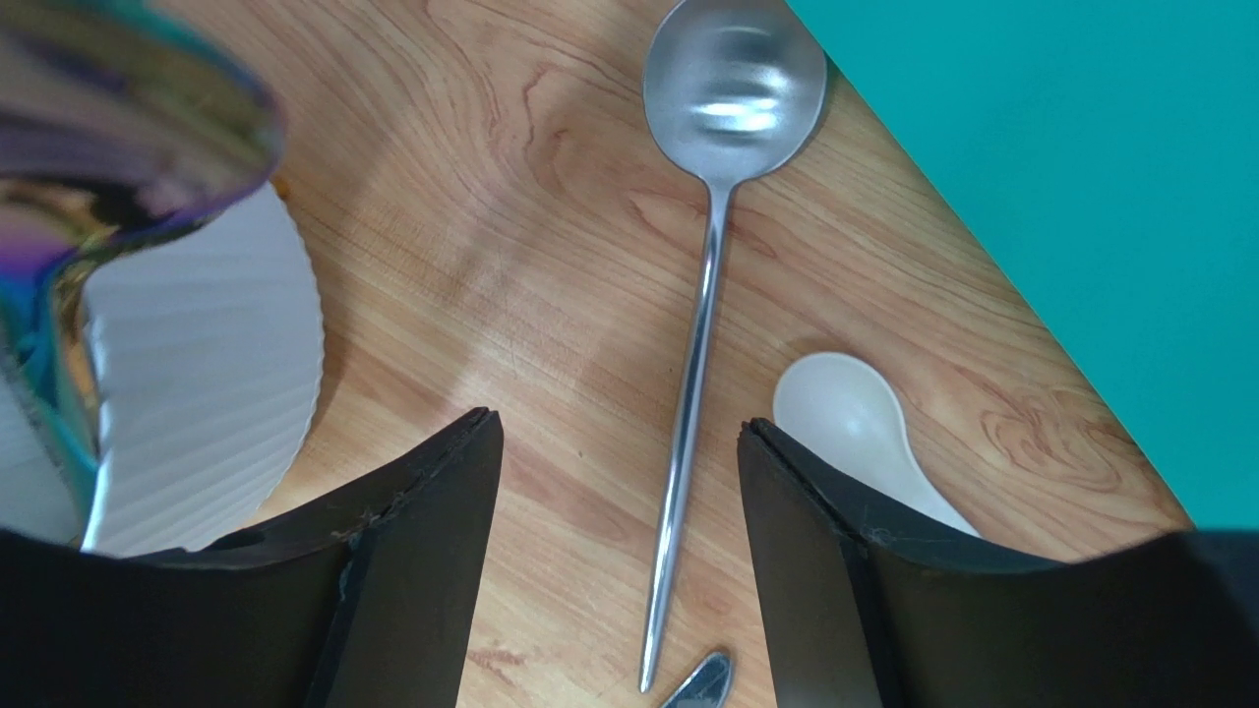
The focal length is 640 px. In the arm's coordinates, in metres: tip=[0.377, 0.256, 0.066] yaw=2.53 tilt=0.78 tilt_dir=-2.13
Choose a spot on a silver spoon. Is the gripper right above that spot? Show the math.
Silver spoon: at (694, 398)
Where the gripper would land: (629, 391)
Gap right in the picture ≈ 0.020 m
Gap up in the picture ≈ -0.002 m
Picture right, in the arm's axes = (cos(yaw), sin(yaw)) = (cos(2.53), sin(2.53)) = (-0.819, 0.574)
Picture up, in the arm's axes = (-sin(yaw), cos(yaw)) = (-0.574, -0.819)
Move = gap right * picture right + gap up * picture up = 0.020 * (-0.819, 0.574) + (-0.002) * (-0.574, -0.819) = (-0.015, 0.013) m
New position = tip + move = (0.377, 0.256) + (-0.015, 0.013) = (0.362, 0.269) m
Distance to move = sqrt((-0.015)^2 + 0.013^2) = 0.01985 m
Lined up (within 0.02 m)? 0.01985 < 0.02, so yes
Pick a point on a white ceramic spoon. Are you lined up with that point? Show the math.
White ceramic spoon: at (855, 425)
Where the gripper would land: (629, 391)
Gap right in the picture ≈ 0.065 m
Gap up in the picture ≈ -0.008 m
Picture right, in the arm's axes = (cos(yaw), sin(yaw)) = (cos(2.53), sin(2.53)) = (-0.819, 0.574)
Picture up, in the arm's axes = (-sin(yaw), cos(yaw)) = (-0.574, -0.819)
Move = gap right * picture right + gap up * picture up = 0.065 * (-0.819, 0.574) + (-0.008) * (-0.574, -0.819) = (-0.049, 0.044) m
New position = tip + move = (0.377, 0.256) + (-0.049, 0.044) = (0.328, 0.300) m
Distance to move = sqrt((-0.049)^2 + 0.044^2) = 0.066 m
Lined up (within 0.02 m)? 0.066 >= 0.02, so no
